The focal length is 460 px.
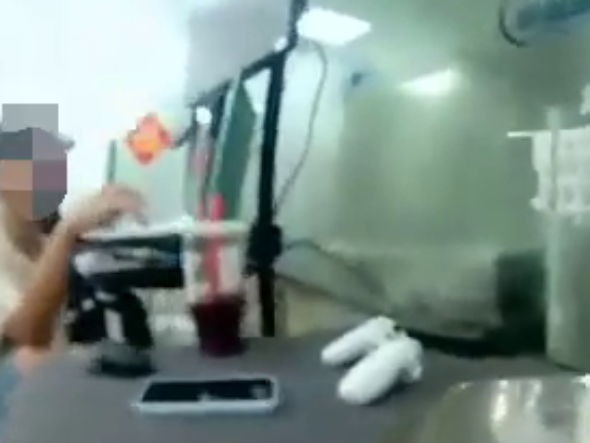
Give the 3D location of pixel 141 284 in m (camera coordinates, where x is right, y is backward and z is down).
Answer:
(-0.677, -1.882, 0.241)

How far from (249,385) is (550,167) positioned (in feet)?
1.729

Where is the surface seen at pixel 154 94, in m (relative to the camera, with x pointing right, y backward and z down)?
(-1.283, -3.744, -1.084)

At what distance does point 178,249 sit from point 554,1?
768mm

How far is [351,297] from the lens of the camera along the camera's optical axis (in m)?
1.167

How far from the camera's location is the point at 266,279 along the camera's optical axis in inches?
37.81

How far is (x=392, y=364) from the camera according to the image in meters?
0.487

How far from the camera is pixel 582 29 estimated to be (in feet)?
1.777

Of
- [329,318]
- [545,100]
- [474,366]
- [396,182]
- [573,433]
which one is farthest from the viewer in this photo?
[329,318]

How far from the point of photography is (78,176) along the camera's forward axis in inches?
149.10

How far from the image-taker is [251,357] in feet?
2.093

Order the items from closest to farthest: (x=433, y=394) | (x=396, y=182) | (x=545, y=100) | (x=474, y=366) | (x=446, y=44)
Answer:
(x=433, y=394), (x=474, y=366), (x=545, y=100), (x=446, y=44), (x=396, y=182)

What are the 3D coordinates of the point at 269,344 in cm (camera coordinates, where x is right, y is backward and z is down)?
(-4.7, -70.4, 18.9)

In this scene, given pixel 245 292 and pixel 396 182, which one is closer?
pixel 245 292

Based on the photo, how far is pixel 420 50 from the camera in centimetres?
91.7

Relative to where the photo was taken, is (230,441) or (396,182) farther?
(396,182)

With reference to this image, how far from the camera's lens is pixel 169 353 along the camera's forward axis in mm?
656

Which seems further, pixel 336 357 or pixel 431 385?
pixel 336 357

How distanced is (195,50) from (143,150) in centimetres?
305.7

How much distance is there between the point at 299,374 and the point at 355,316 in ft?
2.016

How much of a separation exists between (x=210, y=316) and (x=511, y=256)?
0.488m

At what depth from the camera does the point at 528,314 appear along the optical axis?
0.652 m

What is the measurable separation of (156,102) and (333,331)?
3.513 meters
